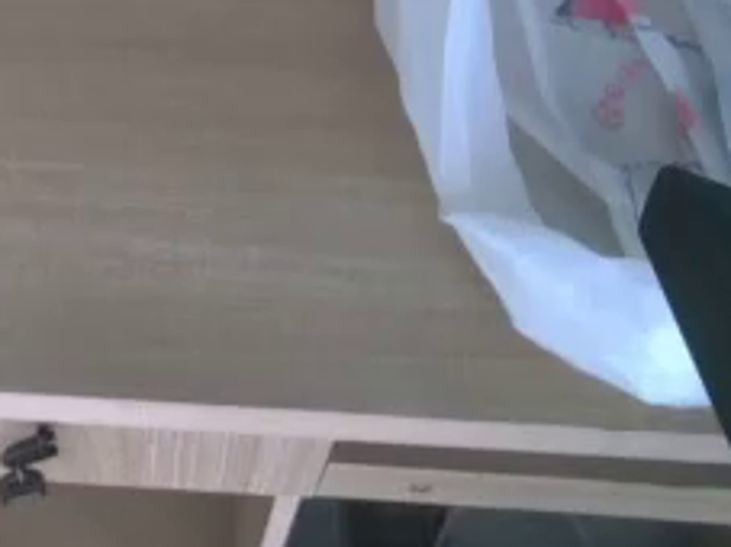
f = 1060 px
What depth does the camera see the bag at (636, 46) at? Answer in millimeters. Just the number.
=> 612
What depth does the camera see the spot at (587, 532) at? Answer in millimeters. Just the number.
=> 1205
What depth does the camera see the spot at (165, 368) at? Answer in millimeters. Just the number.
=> 466
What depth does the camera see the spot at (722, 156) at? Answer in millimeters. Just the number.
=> 574
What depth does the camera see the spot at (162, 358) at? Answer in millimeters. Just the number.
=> 469
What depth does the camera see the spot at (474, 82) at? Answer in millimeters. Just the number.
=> 498
